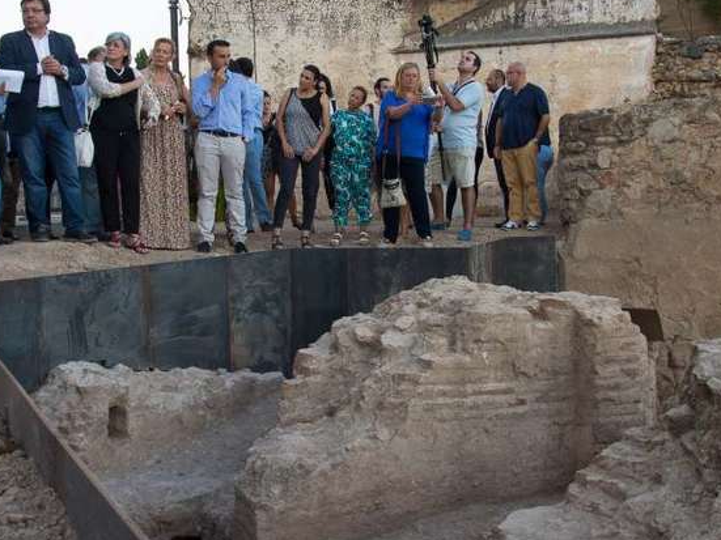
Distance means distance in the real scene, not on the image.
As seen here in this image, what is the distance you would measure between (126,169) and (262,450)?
389 centimetres

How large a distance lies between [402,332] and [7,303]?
2.61 metres

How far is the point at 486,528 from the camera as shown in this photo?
209 inches

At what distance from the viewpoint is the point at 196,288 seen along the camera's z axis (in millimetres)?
8345

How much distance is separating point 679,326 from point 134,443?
20.4ft

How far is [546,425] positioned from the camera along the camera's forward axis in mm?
5749

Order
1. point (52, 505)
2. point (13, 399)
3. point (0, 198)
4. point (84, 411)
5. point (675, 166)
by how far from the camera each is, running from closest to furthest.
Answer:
point (52, 505)
point (13, 399)
point (84, 411)
point (0, 198)
point (675, 166)

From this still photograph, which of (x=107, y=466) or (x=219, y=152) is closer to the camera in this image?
(x=107, y=466)

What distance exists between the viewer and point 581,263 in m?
11.2

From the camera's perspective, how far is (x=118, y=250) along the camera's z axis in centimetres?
852

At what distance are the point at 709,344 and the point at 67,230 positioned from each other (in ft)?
18.1

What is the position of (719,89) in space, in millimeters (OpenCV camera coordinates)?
(3670, -1848, 10864)

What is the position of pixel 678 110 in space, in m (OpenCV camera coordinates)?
(3.25, -1.63, 10.85)

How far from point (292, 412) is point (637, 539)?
2325mm

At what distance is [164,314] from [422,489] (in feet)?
10.5

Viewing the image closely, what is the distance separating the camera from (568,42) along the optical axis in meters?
13.9

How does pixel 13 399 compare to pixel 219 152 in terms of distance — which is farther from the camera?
pixel 219 152

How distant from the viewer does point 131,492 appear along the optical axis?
613 cm

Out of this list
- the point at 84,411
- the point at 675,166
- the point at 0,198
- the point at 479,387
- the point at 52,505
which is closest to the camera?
the point at 52,505

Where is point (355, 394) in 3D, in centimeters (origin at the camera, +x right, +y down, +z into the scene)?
(-3, 66, 568)

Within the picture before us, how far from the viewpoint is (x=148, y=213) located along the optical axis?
899 cm

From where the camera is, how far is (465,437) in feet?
18.4

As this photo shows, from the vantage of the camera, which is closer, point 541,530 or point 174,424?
point 541,530
